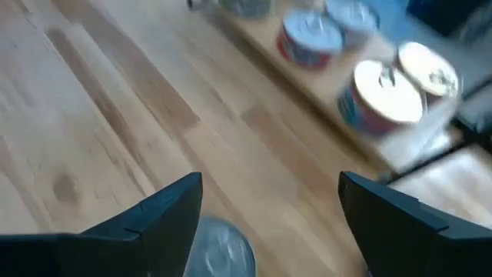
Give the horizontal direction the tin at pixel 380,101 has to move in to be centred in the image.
left
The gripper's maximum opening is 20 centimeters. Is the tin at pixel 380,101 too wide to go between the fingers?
no
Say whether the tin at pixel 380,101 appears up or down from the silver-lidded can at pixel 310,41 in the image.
down
